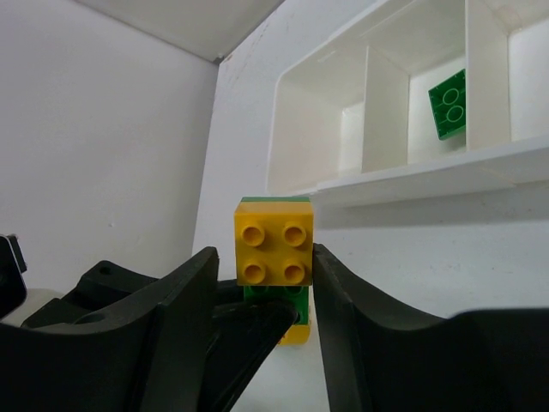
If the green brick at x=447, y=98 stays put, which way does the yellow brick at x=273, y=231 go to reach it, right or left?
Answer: Right.
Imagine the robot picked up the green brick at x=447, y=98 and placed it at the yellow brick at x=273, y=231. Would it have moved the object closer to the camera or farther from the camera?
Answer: Closer.
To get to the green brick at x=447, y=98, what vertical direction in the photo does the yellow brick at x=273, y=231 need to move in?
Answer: Up.
